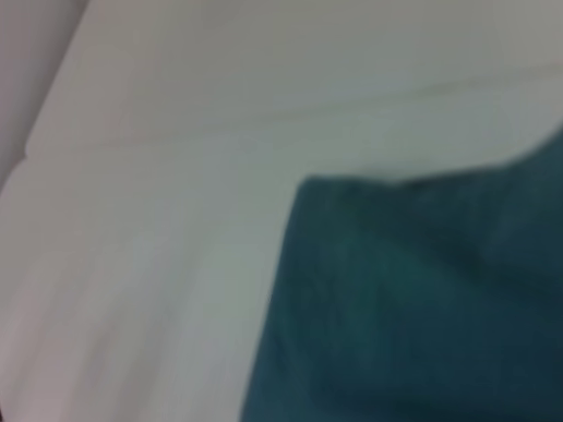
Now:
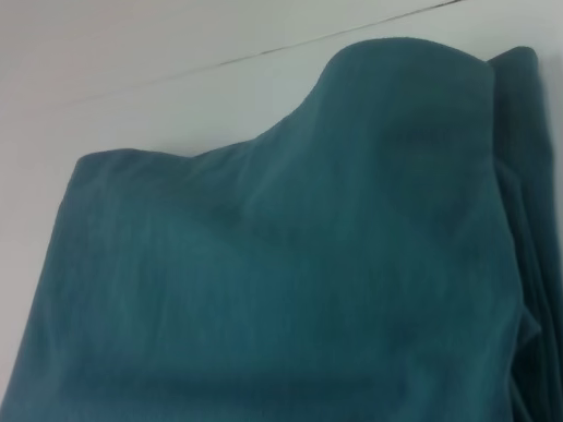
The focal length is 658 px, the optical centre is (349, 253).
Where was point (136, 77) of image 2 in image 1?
[336, 93]
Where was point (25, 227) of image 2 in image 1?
[236, 230]
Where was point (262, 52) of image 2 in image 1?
[466, 76]
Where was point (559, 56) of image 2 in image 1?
out of view
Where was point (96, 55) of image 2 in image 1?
[294, 67]
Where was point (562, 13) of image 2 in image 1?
out of view
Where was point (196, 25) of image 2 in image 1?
[396, 44]
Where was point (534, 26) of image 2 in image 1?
out of view
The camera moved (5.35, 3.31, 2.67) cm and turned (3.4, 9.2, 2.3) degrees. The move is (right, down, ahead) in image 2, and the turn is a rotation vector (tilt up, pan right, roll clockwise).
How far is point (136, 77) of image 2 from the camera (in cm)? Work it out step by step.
Match in image 1: (336, 93)
Lens distortion: small
Without the rotation = (336, 93) rotated by (-3.4, -9.2, -2.3) degrees = (224, 134)
Disparity in x = 224 - 136 = 88 px
Pixels from centre = 224 - 349 = -125 px
Depth = (focal length * move right - pixels from centre * move ahead) / disparity = (658 * 5.35 - (-125) * 2.67) / 88 = (3520.3 - (-333.75)) / 88 = 3854.05 / 88 = 43.8 cm
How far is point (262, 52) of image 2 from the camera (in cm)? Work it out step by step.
Match in image 1: (466, 76)
Lens distortion: small
Without the rotation = (466, 76) rotated by (-3.4, -9.2, -2.3) degrees = (352, 117)
Disparity in x = 352 - 262 = 90 px
Pixels from centre = 352 - 349 = 3 px
Depth = (focal length * move right - pixels from centre * move ahead) / disparity = (658 * 5.35 - 3 * 2.67) / 90 = (3520.3 - 8.01) / 90 = 3512.29 / 90 = 39.0 cm
